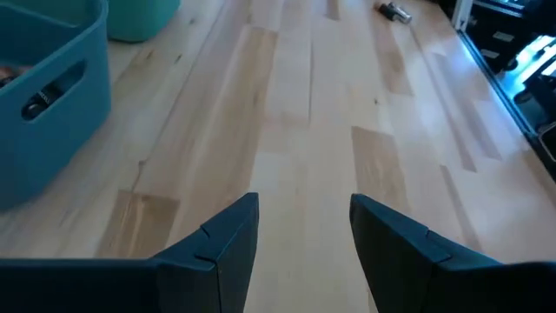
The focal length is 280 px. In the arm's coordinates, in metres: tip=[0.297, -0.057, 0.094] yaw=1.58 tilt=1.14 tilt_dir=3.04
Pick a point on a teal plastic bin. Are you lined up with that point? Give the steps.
Teal plastic bin: pixel (53, 29)
Going straight down, the gripper lands at: (267, 286)
Offset right in the picture: about -0.176 m
Offset up in the picture: about 0.149 m
Picture right, in the arm's axes = (cos(yaw), sin(yaw)) = (cos(1.58), sin(1.58)) = (-0.009, 1.000)
Picture up, in the arm's axes = (-sin(yaw), cos(yaw)) = (-1.000, -0.009)
Move = offset right * picture right + offset up * picture up = -0.176 * (-0.009, 1.000) + 0.149 * (-1.000, -0.009) = (-0.147, -0.177) m
Goal = tip + move = (0.297, -0.057) + (-0.147, -0.177) = (0.150, -0.234) m
Length of the move = sqrt((-0.147)^2 + (-0.177)^2) = 0.230 m
Lined up (within 0.02 m)? 0.230 >= 0.02, so no
